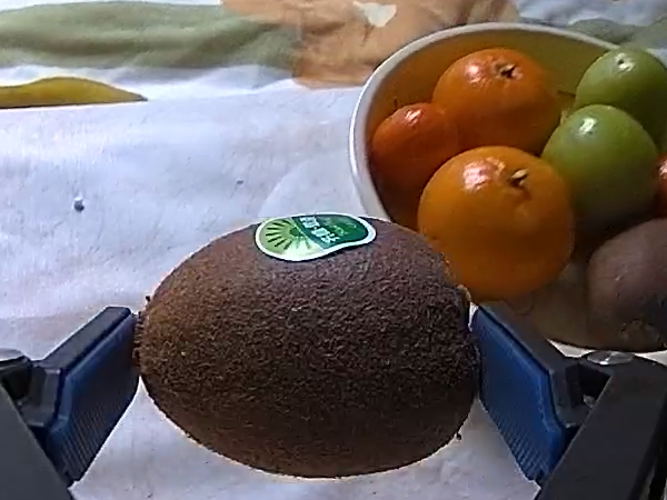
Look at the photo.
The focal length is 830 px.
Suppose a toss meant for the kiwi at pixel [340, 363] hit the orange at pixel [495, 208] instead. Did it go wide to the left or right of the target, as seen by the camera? Right.
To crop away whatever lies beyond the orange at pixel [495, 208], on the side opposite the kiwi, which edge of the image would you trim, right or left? Right.
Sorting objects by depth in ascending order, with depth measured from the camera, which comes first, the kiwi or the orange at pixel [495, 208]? The kiwi.
